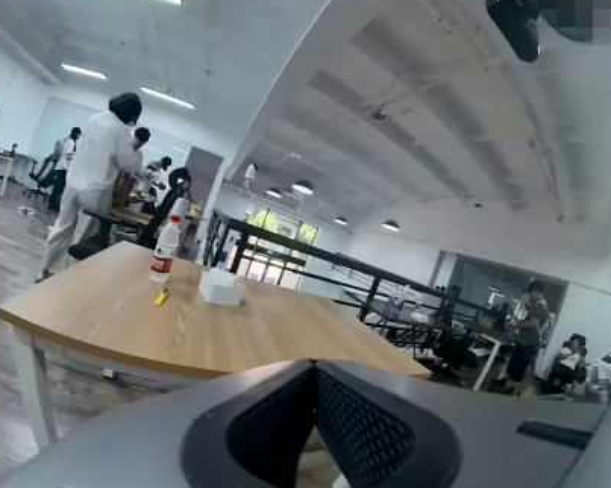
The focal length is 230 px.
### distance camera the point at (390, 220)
about 20.6 feet

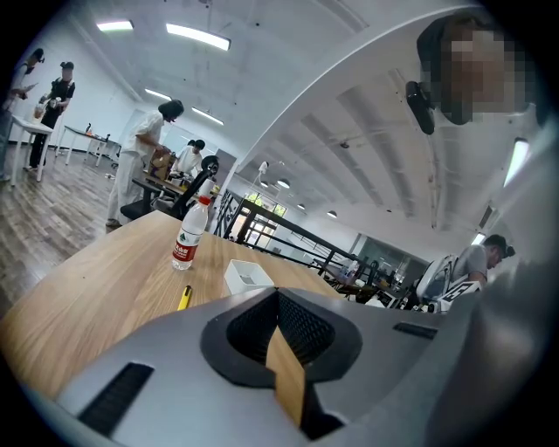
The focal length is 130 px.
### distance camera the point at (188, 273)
about 1.1 feet

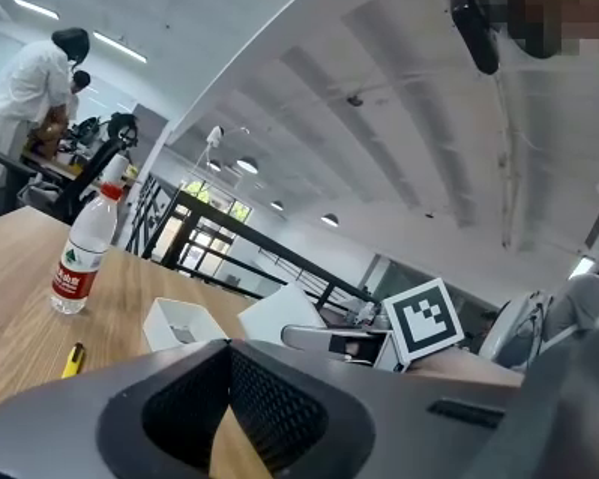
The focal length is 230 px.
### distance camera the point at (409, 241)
about 18.9 feet

